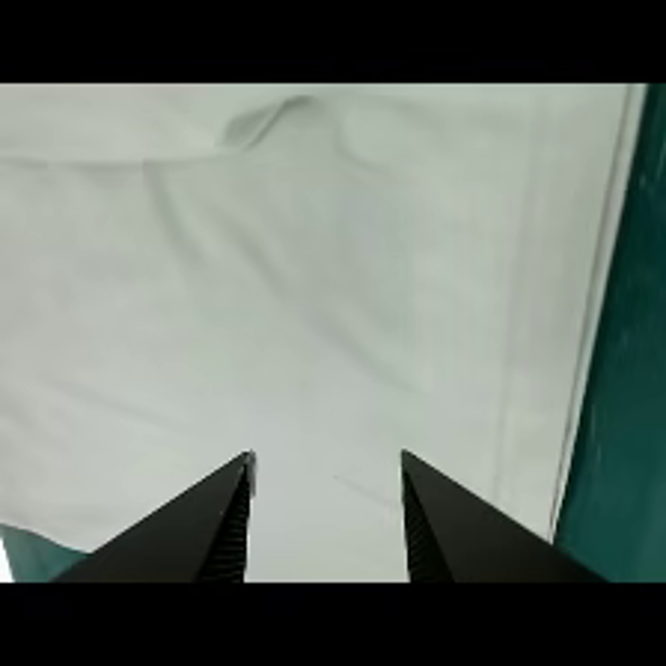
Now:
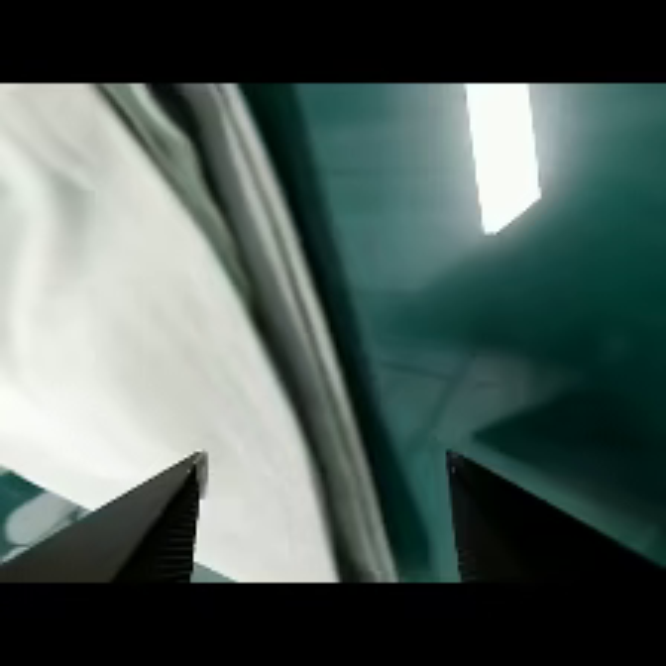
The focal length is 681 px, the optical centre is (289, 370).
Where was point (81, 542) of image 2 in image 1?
on the gripper
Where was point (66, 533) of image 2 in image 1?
on the gripper
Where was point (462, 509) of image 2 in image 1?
on the gripper
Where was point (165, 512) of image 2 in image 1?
on the gripper
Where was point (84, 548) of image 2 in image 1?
on the gripper
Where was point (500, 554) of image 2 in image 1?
on the gripper
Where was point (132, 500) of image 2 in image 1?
on the gripper
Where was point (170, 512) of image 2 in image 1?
on the gripper
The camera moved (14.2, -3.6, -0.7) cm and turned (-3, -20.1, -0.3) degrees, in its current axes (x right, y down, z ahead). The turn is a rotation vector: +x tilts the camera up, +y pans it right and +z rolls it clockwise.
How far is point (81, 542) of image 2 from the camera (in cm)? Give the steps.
Same point in image 1: it moves with the camera, so can't triangulate
Depth by eye ≈ 11.5 cm
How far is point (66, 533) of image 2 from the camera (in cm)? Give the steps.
Same point in image 1: it moves with the camera, so can't triangulate
Depth by eye ≈ 12.0 cm
